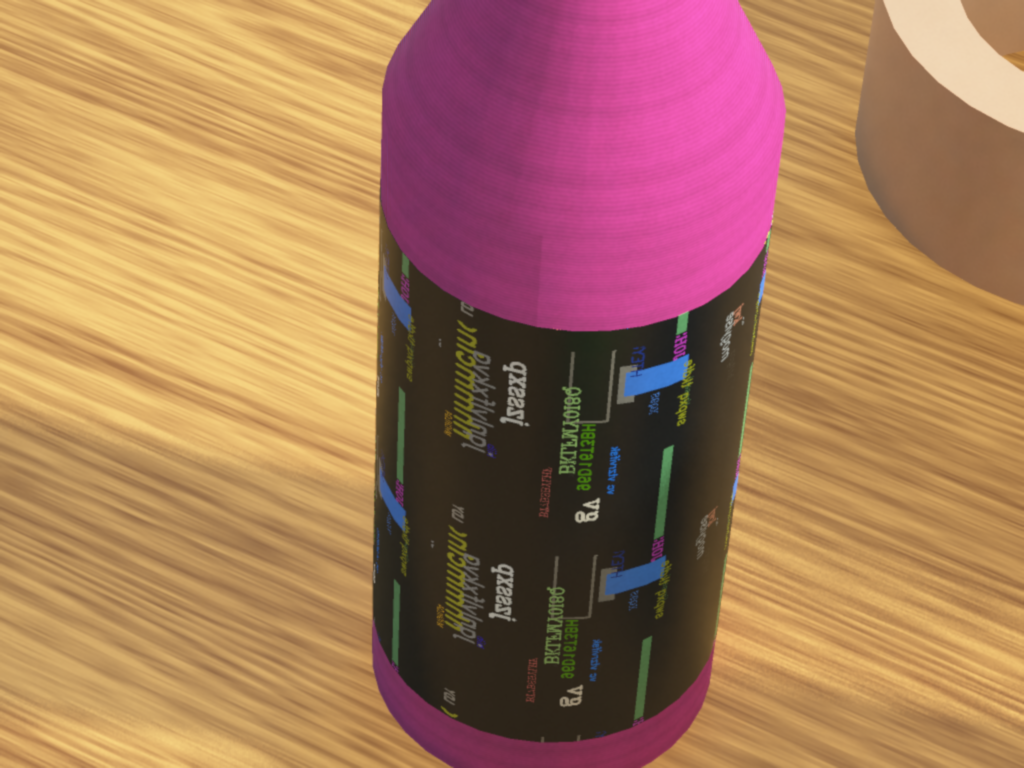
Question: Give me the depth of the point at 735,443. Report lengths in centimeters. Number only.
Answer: 60.7

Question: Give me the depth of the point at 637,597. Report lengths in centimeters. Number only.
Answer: 61.2

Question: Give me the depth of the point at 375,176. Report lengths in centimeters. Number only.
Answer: 76.6

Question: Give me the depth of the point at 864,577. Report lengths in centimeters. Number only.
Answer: 69.0

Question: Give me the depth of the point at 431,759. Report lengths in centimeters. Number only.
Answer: 65.3

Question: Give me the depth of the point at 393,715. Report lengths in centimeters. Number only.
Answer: 65.9

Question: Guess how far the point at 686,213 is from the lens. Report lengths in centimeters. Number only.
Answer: 54.5

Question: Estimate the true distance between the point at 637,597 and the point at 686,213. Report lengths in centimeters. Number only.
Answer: 9.4

